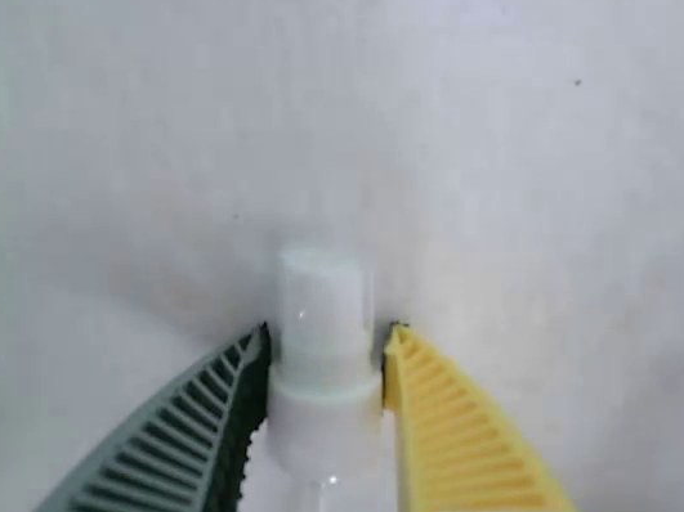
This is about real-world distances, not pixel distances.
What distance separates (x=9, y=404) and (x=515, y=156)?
0.139 metres

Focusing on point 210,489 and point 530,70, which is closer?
point 210,489

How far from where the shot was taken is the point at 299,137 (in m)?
0.128

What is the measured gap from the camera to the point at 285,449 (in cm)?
12.1

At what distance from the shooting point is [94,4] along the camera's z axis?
0.117 meters

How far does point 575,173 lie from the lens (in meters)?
0.131

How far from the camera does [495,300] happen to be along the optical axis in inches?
5.54

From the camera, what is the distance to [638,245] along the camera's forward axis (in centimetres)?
13.7

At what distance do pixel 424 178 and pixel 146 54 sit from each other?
0.214ft

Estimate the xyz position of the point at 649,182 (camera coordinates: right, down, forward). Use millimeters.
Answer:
(68, -16, 132)

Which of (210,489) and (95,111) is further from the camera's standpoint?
(95,111)

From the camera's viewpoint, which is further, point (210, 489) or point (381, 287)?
point (381, 287)

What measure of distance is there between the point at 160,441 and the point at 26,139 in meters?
0.077

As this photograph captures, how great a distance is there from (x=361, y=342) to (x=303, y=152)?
44mm

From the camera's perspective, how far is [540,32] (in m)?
0.122

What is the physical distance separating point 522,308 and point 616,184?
35mm

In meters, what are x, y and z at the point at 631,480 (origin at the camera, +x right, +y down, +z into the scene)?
(0.076, 0.059, 0.158)

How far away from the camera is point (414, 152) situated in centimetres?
12.9

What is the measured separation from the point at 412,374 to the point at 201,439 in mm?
42

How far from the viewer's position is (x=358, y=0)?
4.67 inches

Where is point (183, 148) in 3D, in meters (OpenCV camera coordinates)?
(-0.035, -0.024, 0.128)
